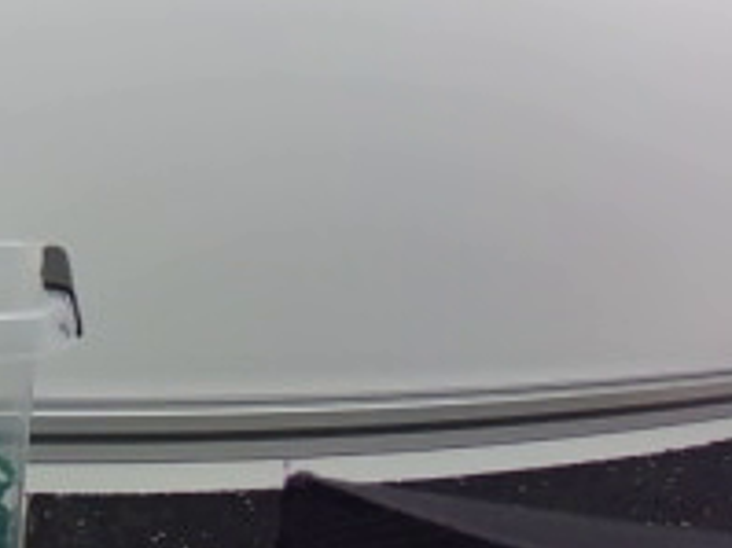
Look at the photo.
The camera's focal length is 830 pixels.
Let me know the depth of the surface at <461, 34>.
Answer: 67.7 cm
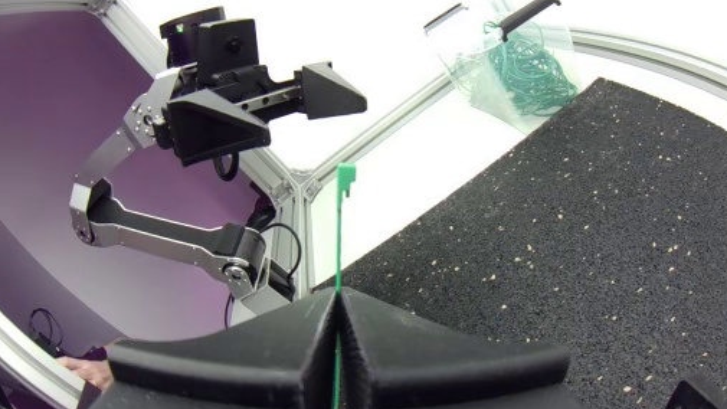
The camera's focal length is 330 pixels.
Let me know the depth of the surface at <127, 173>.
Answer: 172.9 cm
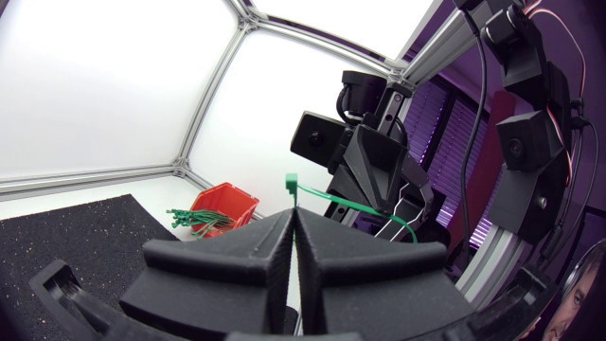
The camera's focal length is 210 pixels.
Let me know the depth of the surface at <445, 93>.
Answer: 219.2 cm
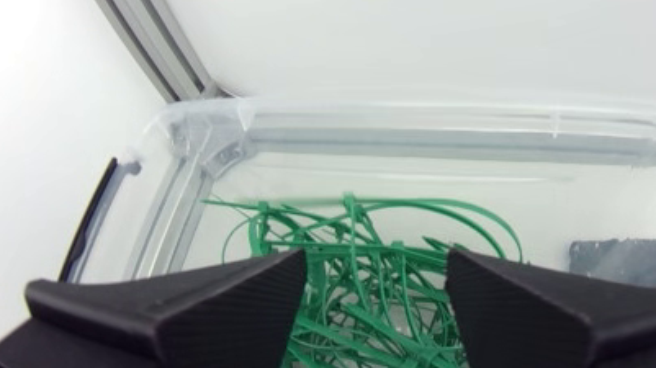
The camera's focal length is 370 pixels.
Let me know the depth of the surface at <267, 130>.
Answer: 39.7 cm
